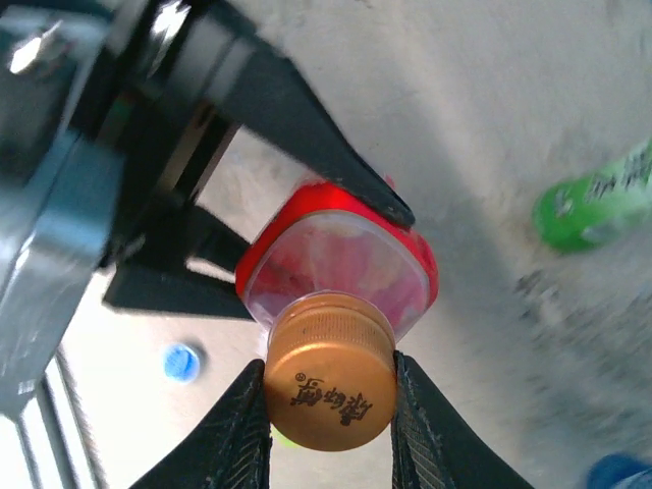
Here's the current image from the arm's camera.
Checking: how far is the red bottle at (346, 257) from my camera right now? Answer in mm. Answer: Roughly 118 mm from the viewpoint.
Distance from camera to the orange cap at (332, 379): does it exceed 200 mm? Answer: Nope
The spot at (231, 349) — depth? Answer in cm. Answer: Depth: 32.6 cm.
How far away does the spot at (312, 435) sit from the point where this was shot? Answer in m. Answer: It's roughly 0.085 m from the lens.
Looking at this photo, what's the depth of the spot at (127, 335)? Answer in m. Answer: Roughly 0.319 m.
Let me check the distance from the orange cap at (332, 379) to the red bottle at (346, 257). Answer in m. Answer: The distance is about 0.044 m.
